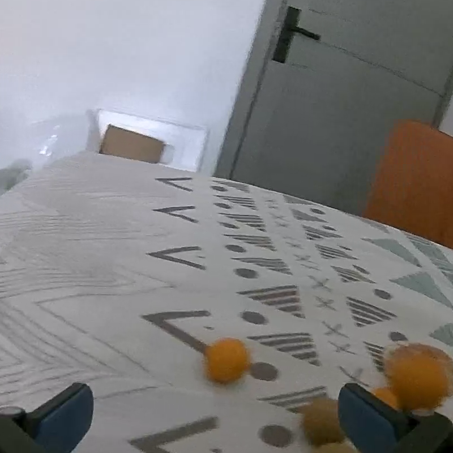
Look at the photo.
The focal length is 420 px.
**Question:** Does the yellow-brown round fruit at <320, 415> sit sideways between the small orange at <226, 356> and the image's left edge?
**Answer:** no

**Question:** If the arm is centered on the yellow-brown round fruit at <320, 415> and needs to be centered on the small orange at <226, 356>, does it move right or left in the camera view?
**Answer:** left

